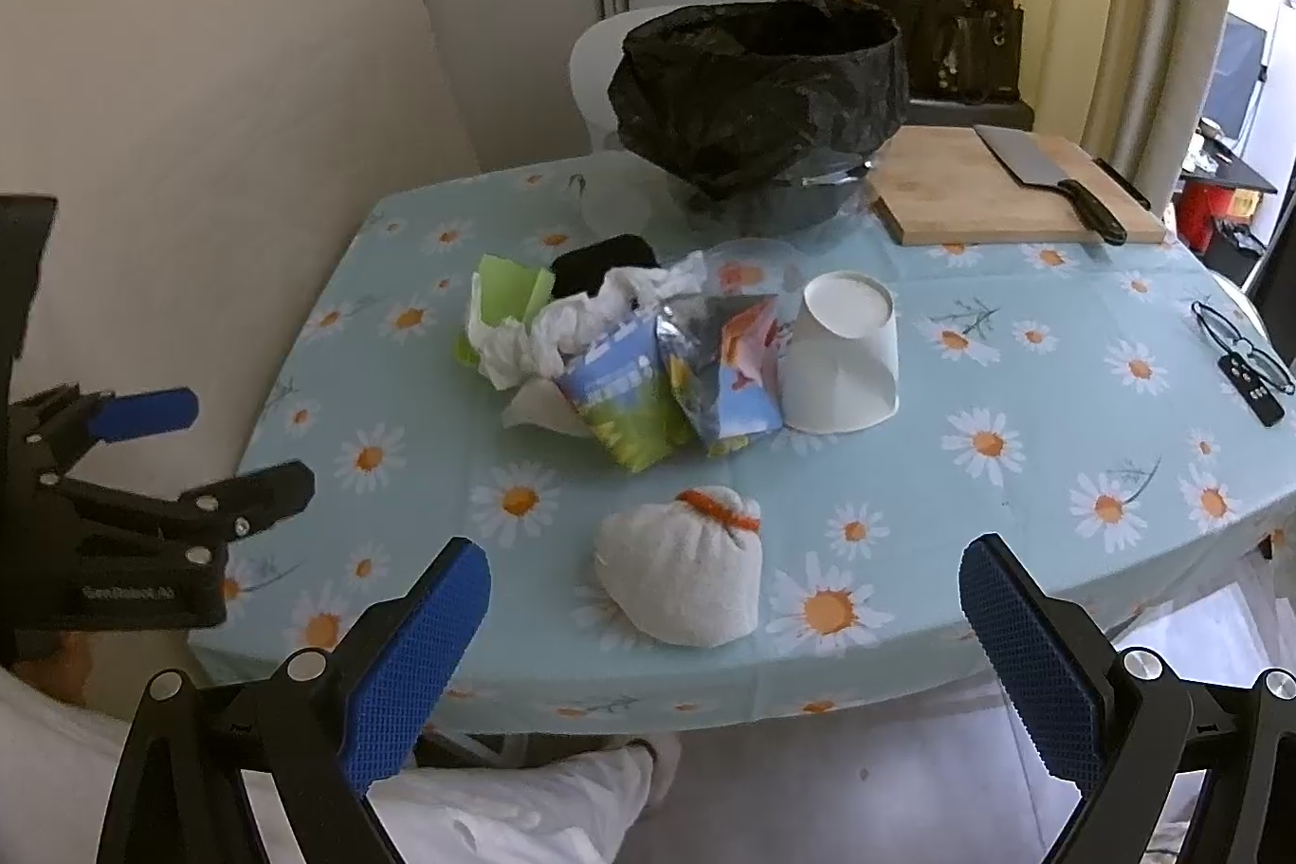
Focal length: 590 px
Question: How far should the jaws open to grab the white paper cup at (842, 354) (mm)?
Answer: 65

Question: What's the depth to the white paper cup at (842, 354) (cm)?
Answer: 32.3

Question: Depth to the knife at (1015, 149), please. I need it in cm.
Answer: 62.4

